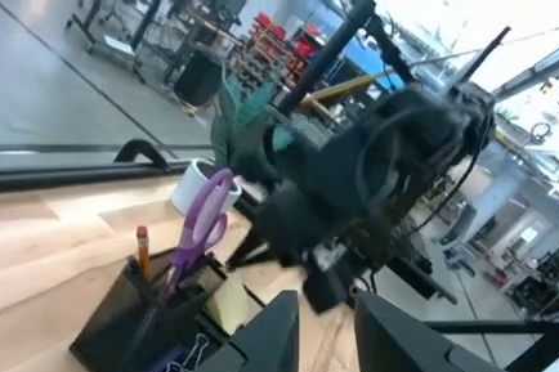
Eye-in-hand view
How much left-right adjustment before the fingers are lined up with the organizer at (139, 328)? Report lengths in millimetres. left 137 millimetres
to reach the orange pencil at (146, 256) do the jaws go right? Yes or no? no
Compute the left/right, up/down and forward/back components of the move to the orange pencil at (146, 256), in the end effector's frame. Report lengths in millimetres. left 126 millimetres; down 73 millimetres; forward 207 millimetres
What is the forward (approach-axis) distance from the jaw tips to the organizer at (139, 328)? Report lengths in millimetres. 202 millimetres
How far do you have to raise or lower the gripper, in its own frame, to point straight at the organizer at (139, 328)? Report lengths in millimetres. down 136 millimetres
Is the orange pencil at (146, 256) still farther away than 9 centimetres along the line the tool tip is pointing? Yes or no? yes
